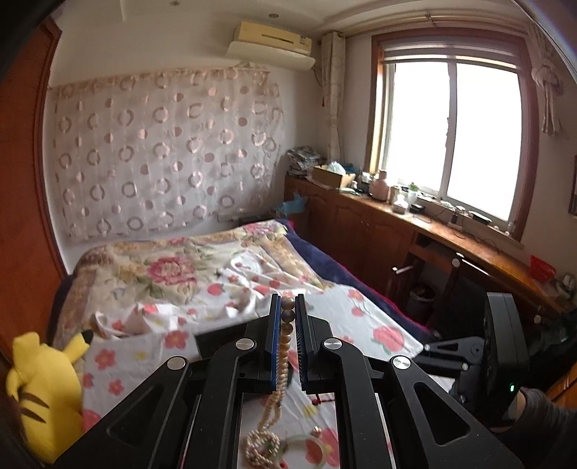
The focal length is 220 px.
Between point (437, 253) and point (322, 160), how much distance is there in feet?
4.971

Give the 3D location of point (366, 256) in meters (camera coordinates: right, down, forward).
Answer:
(0.595, 0.082, 1.608)

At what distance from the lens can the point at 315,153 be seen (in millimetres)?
2258

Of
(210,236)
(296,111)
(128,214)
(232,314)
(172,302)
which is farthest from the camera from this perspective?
(296,111)

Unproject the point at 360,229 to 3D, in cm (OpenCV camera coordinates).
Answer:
(54.7, -11.8, 163.0)

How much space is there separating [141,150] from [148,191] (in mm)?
377

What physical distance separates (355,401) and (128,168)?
6.876ft

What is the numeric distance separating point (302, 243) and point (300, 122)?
60.17 inches

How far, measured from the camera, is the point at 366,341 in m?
0.416

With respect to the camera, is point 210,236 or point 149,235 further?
point 149,235

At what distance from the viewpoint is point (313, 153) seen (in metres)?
2.236

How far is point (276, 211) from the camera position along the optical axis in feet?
6.776

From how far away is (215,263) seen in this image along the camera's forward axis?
1116mm

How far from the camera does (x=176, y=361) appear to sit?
0.065 m

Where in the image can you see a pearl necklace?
(284, 346)

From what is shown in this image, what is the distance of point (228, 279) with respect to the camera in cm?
99.8

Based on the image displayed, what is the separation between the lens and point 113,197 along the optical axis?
57.81 inches

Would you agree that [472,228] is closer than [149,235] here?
Yes

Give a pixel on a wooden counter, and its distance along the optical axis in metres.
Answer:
(451, 231), 1.180 metres
